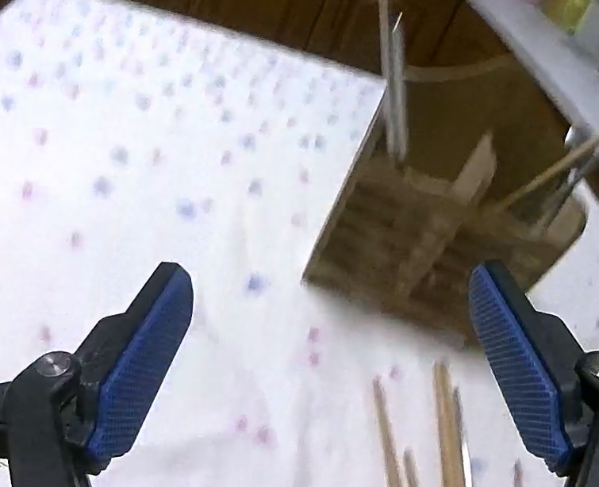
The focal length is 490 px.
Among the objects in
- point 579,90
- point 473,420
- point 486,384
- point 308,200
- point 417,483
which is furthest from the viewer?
point 579,90

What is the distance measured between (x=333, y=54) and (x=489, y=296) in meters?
1.298

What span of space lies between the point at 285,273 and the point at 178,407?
4.99 inches

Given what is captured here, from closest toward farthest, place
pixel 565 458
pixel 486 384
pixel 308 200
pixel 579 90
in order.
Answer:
pixel 565 458, pixel 486 384, pixel 308 200, pixel 579 90

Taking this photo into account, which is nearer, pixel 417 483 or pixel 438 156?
pixel 417 483

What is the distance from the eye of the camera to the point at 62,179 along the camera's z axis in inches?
12.57

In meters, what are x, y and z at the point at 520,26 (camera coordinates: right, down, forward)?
(0.530, -0.498, 0.996)

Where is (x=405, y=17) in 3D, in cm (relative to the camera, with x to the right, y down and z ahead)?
(28.5, -60.5, 120.0)

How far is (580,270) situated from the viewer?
1.501 feet

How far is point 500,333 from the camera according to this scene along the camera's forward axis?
9.8 centimetres

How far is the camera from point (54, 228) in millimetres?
291

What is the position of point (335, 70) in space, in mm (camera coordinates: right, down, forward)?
(45, -216, 587)

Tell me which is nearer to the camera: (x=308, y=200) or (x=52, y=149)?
(x=52, y=149)

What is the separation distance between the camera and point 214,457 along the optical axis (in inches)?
9.35

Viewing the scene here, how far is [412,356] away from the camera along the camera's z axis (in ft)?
1.069

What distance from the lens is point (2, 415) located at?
0.243 ft

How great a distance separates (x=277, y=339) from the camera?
302mm

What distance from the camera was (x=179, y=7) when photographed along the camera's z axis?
1173mm

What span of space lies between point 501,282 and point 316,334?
219 millimetres

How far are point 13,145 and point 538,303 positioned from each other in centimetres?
45.2

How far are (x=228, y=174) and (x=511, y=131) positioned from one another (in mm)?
218

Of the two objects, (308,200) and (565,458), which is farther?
(308,200)

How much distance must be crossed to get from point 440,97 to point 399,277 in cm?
11.9
